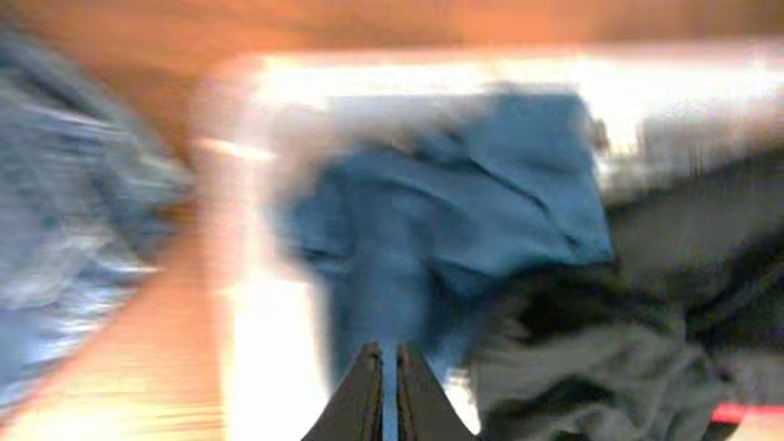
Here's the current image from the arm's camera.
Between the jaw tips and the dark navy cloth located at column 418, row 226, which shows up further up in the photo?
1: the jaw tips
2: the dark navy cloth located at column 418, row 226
2
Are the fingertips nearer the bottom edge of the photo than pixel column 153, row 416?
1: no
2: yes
1
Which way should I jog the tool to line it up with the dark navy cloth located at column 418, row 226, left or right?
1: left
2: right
2
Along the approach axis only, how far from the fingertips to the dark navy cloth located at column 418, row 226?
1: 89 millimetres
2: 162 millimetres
2
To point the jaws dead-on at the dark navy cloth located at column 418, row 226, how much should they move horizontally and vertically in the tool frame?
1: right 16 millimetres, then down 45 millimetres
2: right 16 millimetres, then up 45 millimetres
1
